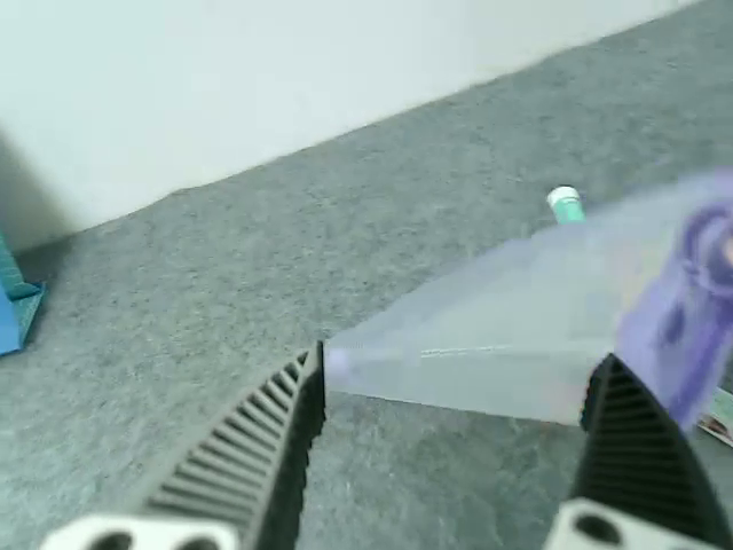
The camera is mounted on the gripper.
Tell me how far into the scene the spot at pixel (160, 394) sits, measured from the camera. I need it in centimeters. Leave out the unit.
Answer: 35.5
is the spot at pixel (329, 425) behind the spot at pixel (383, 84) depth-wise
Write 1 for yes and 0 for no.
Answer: 0
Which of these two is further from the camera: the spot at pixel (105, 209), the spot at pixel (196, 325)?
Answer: spot at pixel (105, 209)
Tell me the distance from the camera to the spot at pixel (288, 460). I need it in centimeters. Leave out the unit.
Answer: 9.1
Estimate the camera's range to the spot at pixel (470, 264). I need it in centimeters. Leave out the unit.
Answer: 37.4
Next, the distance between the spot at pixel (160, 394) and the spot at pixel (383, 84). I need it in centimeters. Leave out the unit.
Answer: 35.3
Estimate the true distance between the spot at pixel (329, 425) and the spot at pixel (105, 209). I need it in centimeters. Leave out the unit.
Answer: 35.3
